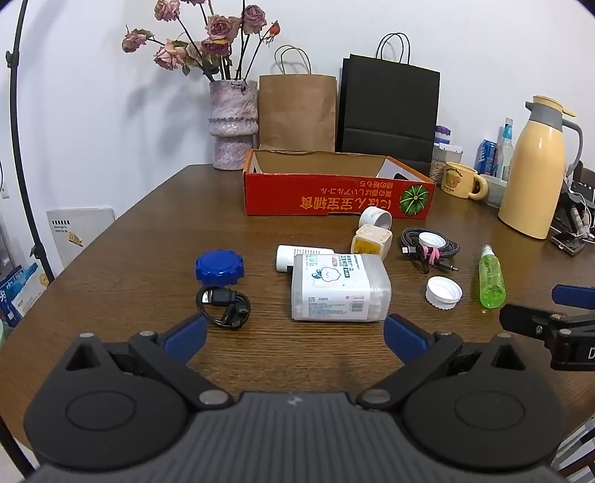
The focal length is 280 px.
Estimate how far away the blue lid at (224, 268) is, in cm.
29.1
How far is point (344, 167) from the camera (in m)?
0.62
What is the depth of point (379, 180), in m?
0.41
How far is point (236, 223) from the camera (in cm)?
40.6
